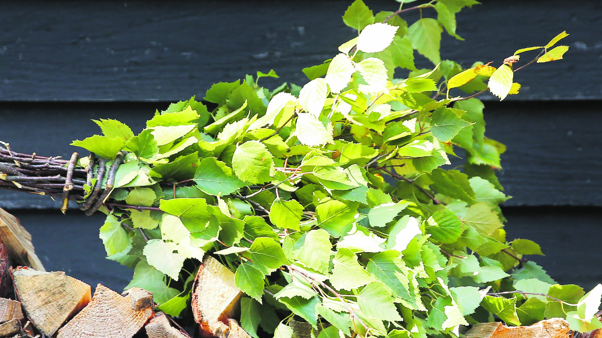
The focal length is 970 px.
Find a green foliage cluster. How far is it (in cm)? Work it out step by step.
Pixel: (341, 197)
Edges: (114, 193), (597, 287)
Size in pixels = sqrt((597 - 114)^2 + (287 - 193)^2) = 492 px
Real size ≈ 54.8 cm
Depth = focal length * real size / size in pixels = 970 * 54.8 / 492 = 108.0 cm
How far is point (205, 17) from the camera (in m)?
1.509
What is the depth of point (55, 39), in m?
1.499
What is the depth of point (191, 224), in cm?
102.1
